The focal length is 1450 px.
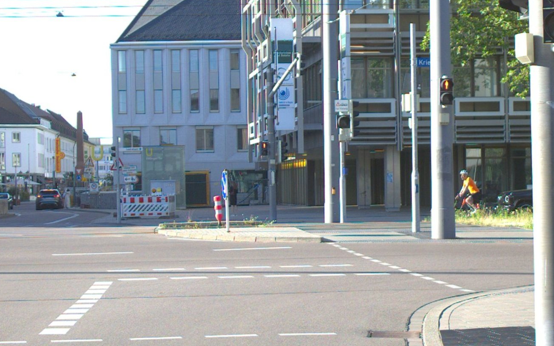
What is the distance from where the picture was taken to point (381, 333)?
45.1 ft

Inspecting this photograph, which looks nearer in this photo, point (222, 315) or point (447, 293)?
point (222, 315)

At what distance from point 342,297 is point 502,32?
42.2 m

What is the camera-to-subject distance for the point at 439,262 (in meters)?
23.6

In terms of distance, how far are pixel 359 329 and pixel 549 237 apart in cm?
1628

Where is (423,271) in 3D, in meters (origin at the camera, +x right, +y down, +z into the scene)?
(2.22, 1.47, 21.97)

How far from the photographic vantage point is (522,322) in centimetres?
1440

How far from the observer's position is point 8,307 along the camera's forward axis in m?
16.6

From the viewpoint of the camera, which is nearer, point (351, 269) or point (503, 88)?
point (351, 269)

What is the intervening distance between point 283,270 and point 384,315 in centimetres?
680

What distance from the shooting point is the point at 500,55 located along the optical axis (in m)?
59.8

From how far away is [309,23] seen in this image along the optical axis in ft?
220

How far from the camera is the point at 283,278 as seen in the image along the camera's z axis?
2043cm

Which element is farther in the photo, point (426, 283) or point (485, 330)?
point (426, 283)

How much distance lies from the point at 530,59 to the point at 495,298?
1805 inches

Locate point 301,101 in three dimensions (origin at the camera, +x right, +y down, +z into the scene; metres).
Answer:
(1.13, -3.28, 66.95)

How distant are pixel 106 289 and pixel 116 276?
2251 millimetres

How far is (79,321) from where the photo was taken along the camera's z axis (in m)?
14.7

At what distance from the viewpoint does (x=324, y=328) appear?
46.6 ft

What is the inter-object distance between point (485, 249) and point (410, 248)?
137cm

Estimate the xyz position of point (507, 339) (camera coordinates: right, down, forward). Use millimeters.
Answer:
(2086, 1504, 13178)

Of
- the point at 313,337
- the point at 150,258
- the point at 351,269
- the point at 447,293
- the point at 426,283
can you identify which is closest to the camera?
the point at 313,337

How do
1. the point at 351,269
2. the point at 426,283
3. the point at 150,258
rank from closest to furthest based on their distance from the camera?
the point at 426,283, the point at 351,269, the point at 150,258
